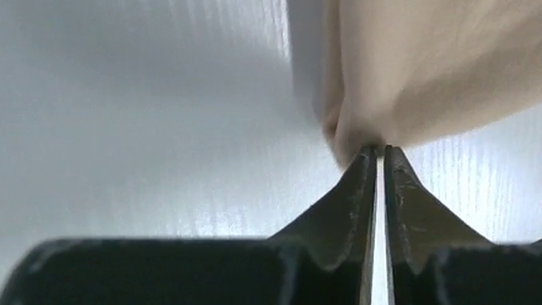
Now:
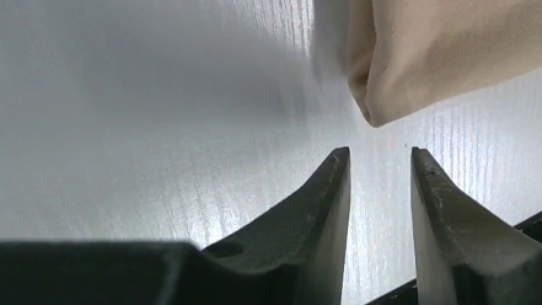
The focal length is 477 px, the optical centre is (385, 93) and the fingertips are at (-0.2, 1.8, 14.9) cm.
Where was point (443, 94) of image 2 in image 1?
[410, 139]
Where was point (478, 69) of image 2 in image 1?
[446, 116]
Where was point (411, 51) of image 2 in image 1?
[378, 102]
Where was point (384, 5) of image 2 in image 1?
[351, 62]
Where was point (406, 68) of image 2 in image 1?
[373, 117]
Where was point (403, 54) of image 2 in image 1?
[370, 106]
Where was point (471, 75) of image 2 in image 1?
[439, 122]
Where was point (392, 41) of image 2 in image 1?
[359, 94]
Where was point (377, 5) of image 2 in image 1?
[346, 62]
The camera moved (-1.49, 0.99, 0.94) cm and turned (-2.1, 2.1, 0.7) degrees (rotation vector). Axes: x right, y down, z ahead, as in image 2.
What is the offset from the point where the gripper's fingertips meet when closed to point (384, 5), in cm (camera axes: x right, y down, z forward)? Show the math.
Match in image 1: (351, 62)
Lens distortion: small
Corrected for the turn = (351, 62) rotated by (2.1, -2.1, -0.7) degrees = (333, 45)
Parallax in x = 333 − 384 = -51 px
Pixels from centre = 333 − 385 = -52 px
Depth = (focal length × move right − pixels from centre × move ahead) / parallax = (477 × (-1.49) − (-52) × 0.94) / (-51) = (-710.73 − (-48.88)) / (-51) = -661.85 / (-51) = 13.0 cm
Right of the camera = (x − centre x) × depth / focal length = (384 − 385) × 13.0 / 477 = 0.0 cm
Down from the camera = (y − centre y) × depth / focal length = (5 − 93) × 13.0 / 477 = -2.4 cm
From the fingertips = (right, down, depth) − fingertips = (0.0, -2.4, 13.0) − (-0.2, 1.8, 14.9) = (0.2, -4.2, -1.9) cm
Is that point where the fingertips would close? no
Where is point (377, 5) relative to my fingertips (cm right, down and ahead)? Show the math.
Match in image 1: (346, 62)
Lens distortion: small
Corrected for the turn = (346, 62) rotated by (2.1, -2.1, -0.7) degrees = (328, 45)
Parallax in x = 328 − 377 = -49 px
Pixels from centre = 328 − 385 = -57 px
Depth = (focal length × move right − pixels from centre × move ahead) / parallax = (477 × (-1.49) − (-57) × 0.94) / (-49) = (-710.73 − (-53.58)) / (-49) = -657.15 / (-49) = 13.4 cm
Right of the camera = (x − centre x) × depth / focal length = (377 − 385) × 13.4 / 477 = -0.2 cm
Down from the camera = (y − centre y) × depth / focal length = (5 − 93) × 13.4 / 477 = -2.5 cm
From the fingertips = (right, down, depth) − fingertips = (-0.2, -2.5, 13.4) − (-0.2, 1.8, 14.9) = (0.0, -4.3, -1.5) cm
Is that point where the fingertips would close? no
